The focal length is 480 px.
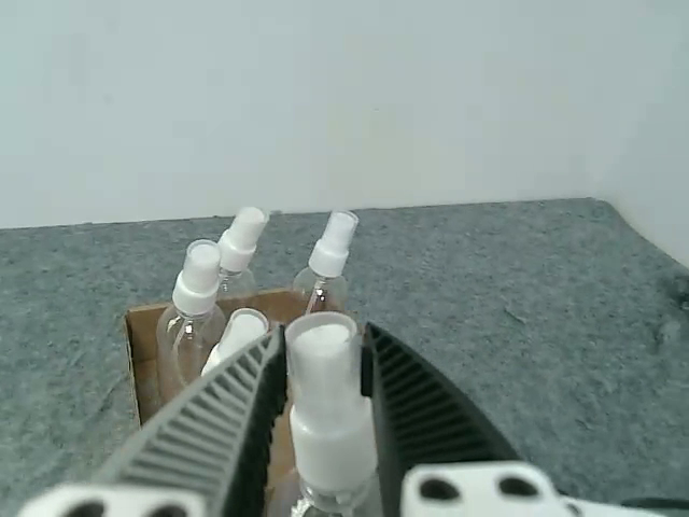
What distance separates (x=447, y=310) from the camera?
519 millimetres

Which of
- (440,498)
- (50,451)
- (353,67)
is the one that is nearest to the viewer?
(440,498)

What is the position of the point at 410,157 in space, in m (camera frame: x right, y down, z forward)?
(0.083, -0.126, 0.590)

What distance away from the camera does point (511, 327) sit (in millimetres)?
513

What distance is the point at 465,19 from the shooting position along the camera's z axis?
498mm

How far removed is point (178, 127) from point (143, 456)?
1.504 feet

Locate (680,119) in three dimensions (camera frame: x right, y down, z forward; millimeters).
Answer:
(460, -194, 659)

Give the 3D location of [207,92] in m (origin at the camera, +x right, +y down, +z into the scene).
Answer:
(-0.132, -0.165, 0.475)

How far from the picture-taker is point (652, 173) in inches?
27.35

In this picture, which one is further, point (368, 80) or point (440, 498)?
point (368, 80)

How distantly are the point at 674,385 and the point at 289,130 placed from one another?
47.1 centimetres

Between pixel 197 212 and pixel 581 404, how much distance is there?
0.45 m

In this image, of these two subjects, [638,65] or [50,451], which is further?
[638,65]

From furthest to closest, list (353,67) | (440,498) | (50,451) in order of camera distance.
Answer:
(353,67) → (50,451) → (440,498)

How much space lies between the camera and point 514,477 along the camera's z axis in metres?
0.07

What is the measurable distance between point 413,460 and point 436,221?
576 millimetres

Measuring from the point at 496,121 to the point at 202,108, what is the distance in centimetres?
34.4

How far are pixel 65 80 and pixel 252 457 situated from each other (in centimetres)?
45.8

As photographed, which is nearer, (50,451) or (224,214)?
(50,451)

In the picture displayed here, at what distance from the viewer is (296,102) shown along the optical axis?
0.51 meters

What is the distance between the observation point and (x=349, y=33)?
476 millimetres

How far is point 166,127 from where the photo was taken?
486 millimetres

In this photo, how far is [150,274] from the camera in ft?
1.63
